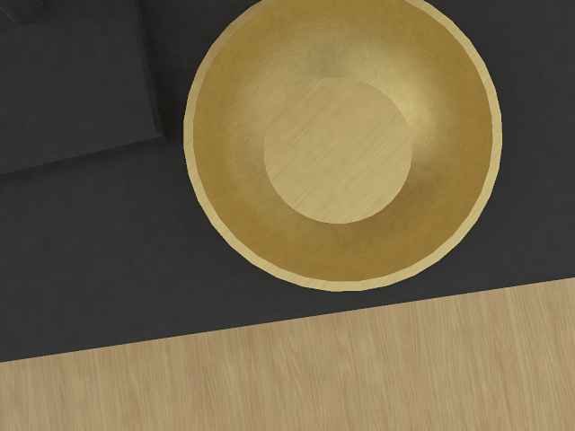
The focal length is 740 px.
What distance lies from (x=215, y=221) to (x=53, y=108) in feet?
0.245

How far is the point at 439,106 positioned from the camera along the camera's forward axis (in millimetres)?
257

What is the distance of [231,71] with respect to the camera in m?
0.251

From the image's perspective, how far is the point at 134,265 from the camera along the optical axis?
266 millimetres

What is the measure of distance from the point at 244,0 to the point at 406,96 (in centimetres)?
7.1

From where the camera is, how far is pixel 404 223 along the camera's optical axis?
0.255 m

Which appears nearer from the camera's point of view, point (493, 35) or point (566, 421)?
point (493, 35)

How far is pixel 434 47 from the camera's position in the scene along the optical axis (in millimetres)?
248

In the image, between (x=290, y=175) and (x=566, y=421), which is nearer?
(x=290, y=175)

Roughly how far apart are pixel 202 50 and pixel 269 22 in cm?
3.7

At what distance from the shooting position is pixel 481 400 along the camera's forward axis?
92.9cm

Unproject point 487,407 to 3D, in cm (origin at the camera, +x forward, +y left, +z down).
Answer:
(92.8, -25.1, 24.1)

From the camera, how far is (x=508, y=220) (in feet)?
0.870

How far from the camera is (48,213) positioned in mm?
269

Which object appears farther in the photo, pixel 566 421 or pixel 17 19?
pixel 566 421

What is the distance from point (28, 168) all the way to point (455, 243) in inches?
5.82

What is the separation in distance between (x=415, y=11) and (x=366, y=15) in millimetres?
18

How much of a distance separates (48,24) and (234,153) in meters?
0.080

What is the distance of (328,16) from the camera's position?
9.97 inches

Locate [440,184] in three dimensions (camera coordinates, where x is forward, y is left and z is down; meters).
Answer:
(0.254, -0.053, -0.011)

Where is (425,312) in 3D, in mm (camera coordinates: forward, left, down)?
(942, -176, 124)
